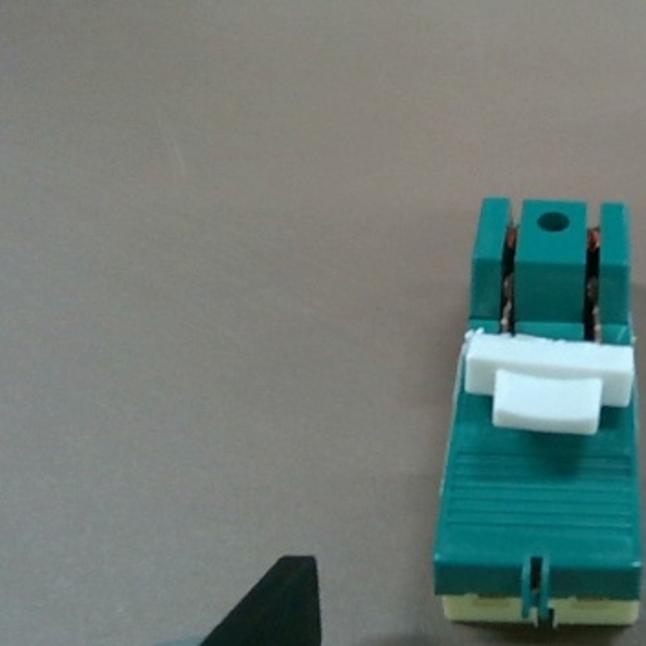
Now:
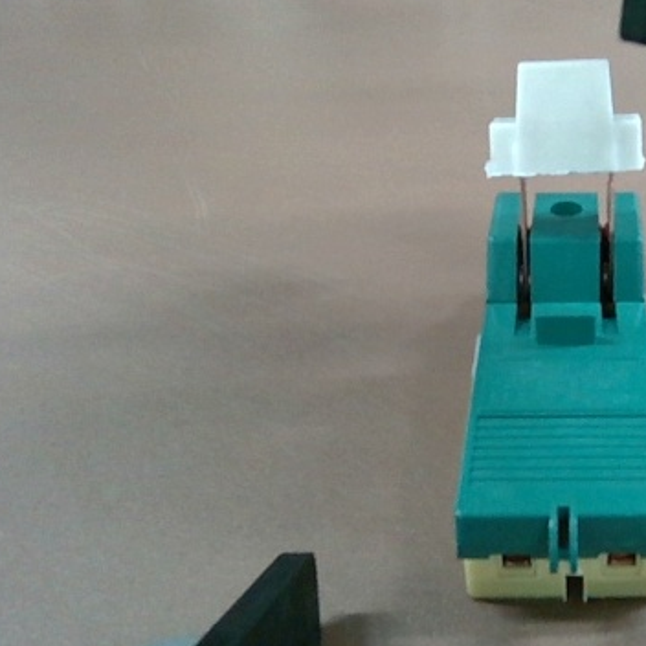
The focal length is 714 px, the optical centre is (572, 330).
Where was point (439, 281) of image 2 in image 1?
[424, 263]
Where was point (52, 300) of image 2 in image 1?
[29, 269]
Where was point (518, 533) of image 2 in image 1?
[493, 577]
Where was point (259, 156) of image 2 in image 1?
[239, 102]
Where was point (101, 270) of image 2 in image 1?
[78, 236]
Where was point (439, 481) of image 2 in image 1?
[420, 492]
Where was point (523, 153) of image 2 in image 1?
moved
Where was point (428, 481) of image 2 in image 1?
[410, 492]
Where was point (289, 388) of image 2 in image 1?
[272, 382]
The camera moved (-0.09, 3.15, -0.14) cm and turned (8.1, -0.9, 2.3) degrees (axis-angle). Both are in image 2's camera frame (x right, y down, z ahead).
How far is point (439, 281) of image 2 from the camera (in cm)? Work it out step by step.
Match in image 1: (424, 263)
Lens distortion: small
With the camera's turn undone = (424, 263) rotated by (-8.1, 0.9, -2.3) degrees = (436, 370)
Parallax in y = 370 - 281 = 89 px
Pixels from centre = 370 - 330 = 40 px
Depth = (focal length * move down - pixels from centre * move ahead) / parallax = (714 * 3.15 - 40 * (-0.14)) / 89 = (2249.1 - (-5.6)) / 89 = 2254.7 / 89 = 25.3 cm
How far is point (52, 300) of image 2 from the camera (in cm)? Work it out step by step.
Match in image 1: (29, 269)
Lens distortion: too large to triangulate
Depth ≈ 24.6 cm
